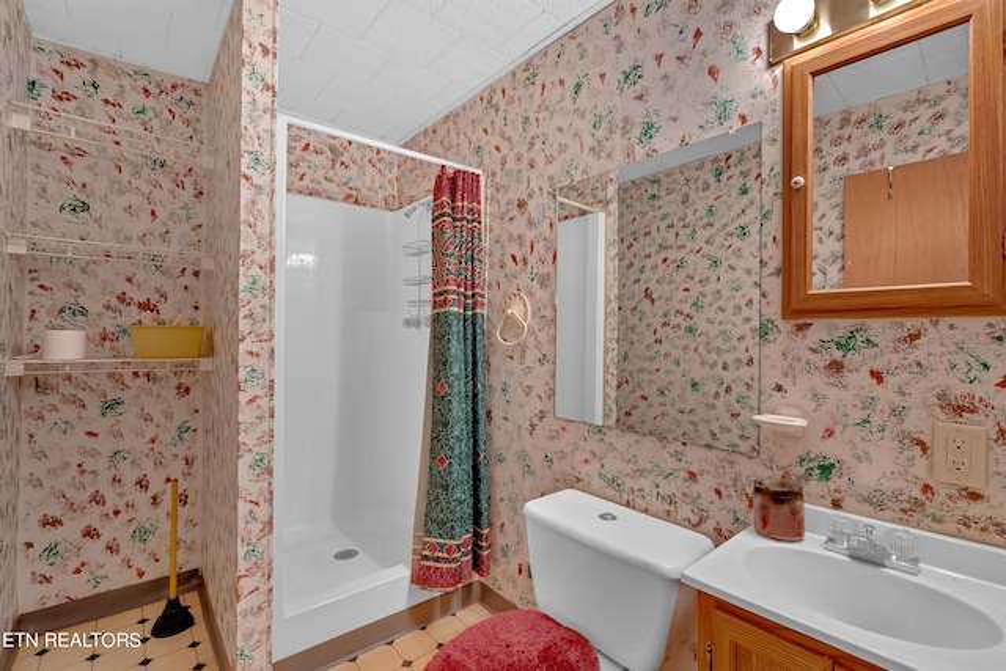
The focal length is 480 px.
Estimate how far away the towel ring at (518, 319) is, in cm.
196.7
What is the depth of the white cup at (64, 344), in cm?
176.6
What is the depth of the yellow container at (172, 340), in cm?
191.7
